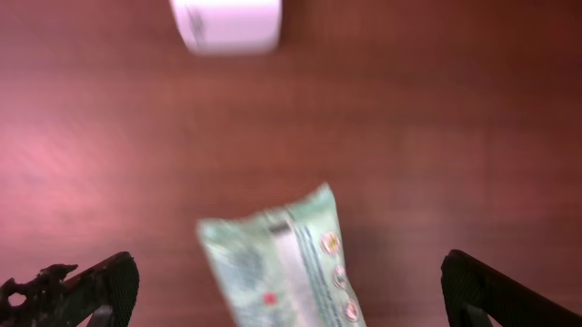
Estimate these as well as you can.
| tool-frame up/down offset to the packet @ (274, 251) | Down: 0.045 metres. |
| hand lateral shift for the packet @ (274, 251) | Left: 0.009 metres. |
